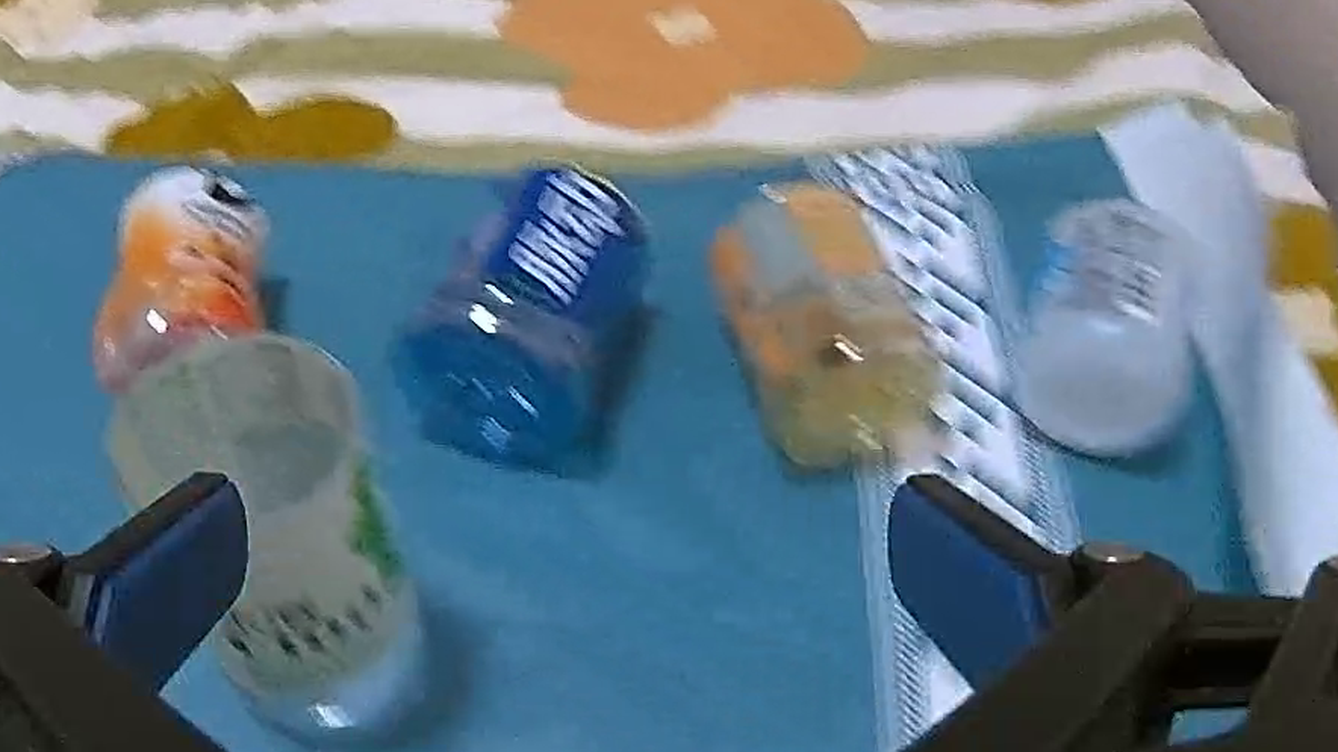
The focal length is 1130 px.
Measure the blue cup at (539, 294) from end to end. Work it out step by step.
Real size ≈ 10.2 cm
Opposite edges: (480, 458), (583, 174)
Size in pixels = √((583 − 480)² + (458 − 174)²) = 302 px
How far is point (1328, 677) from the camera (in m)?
0.065
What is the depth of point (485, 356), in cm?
34.7
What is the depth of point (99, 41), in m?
0.964
